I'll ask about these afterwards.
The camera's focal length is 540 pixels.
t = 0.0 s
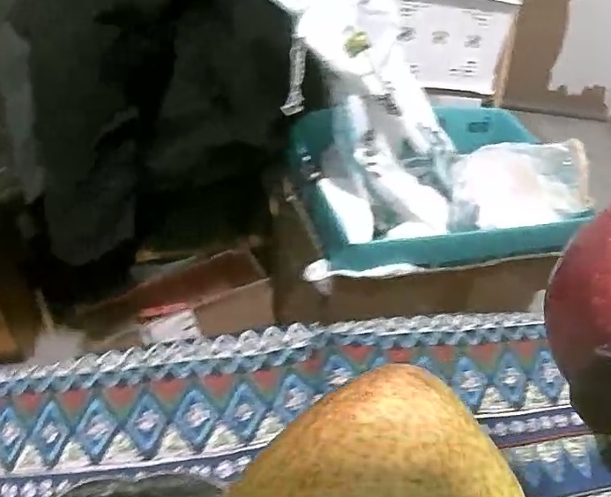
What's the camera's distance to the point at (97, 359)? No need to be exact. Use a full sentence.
Seen from the camera, the point at (97, 359) lies at a depth of 381 mm.
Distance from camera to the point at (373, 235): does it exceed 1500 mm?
No.
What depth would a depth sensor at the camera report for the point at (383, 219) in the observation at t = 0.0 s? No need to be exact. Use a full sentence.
The photo places the point at (383, 219) in the observation at t = 0.0 s at a depth of 634 mm.
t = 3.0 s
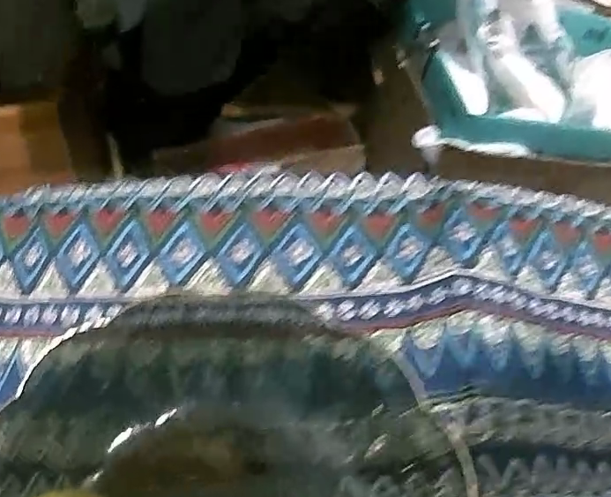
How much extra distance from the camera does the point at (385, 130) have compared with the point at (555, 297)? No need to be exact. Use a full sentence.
Seen from the camera, the point at (385, 130) lies further off than the point at (555, 297) by about 340 mm.
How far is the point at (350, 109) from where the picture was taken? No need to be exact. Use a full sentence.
The point at (350, 109) appears at a camera distance of 797 mm.
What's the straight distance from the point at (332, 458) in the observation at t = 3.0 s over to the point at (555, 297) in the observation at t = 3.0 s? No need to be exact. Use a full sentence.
Going straight from the point at (332, 458) in the observation at t = 3.0 s to the point at (555, 297) in the observation at t = 3.0 s covers 184 mm.
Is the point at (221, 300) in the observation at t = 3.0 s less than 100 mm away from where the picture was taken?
No.
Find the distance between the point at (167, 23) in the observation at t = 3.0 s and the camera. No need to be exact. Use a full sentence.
Measured from the camera, the point at (167, 23) in the observation at t = 3.0 s is 472 mm away.
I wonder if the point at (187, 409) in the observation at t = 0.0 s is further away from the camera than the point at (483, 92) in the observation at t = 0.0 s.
No.
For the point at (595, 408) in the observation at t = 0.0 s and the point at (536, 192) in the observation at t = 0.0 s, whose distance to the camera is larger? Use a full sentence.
Between the point at (595, 408) in the observation at t = 0.0 s and the point at (536, 192) in the observation at t = 0.0 s, the greater distance from the camera belongs to the point at (536, 192) in the observation at t = 0.0 s.
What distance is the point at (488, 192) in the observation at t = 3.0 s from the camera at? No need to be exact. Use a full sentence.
From the lens, the point at (488, 192) in the observation at t = 3.0 s is about 366 mm away.
